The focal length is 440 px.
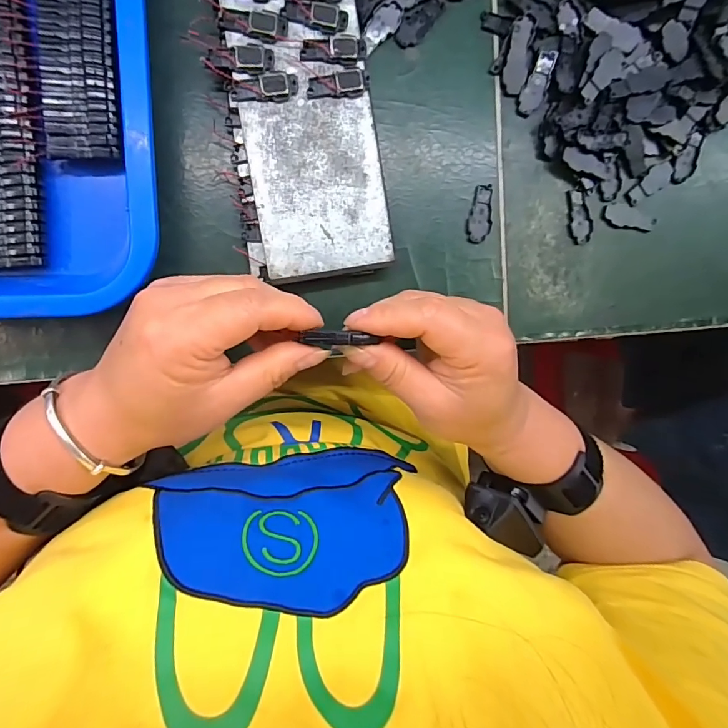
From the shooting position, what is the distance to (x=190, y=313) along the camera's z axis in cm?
17.1

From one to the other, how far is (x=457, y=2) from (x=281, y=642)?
38.1cm

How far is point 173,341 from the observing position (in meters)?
0.168

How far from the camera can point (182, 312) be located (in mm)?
171

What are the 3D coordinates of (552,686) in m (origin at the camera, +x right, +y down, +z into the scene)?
(0.075, 0.130, 0.192)

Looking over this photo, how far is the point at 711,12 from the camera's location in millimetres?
297

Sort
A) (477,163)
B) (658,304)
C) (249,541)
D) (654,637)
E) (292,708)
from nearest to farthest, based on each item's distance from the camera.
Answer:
(292,708) → (249,541) → (654,637) → (477,163) → (658,304)

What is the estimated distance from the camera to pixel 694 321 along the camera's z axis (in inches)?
13.54

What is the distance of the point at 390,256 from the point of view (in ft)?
0.902

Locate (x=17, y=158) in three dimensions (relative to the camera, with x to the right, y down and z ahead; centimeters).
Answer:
(-19.4, -11.5, 22.6)

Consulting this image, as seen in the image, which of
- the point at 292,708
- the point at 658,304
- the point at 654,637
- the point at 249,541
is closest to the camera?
the point at 292,708

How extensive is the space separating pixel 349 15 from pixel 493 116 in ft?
0.373

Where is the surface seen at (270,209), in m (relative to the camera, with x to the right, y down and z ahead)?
(-0.058, -0.094, 0.258)

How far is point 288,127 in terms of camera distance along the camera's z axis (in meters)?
0.254

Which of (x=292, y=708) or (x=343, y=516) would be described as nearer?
(x=292, y=708)

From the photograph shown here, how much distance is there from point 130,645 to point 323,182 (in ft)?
0.816

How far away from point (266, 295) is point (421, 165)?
165 mm

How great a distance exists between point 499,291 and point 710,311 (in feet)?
0.558

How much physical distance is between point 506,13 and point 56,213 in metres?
0.315

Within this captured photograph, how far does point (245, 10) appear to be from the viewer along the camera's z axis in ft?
0.785

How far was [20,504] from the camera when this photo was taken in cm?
21.0

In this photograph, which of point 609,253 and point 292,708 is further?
point 609,253

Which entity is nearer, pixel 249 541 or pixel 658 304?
pixel 249 541
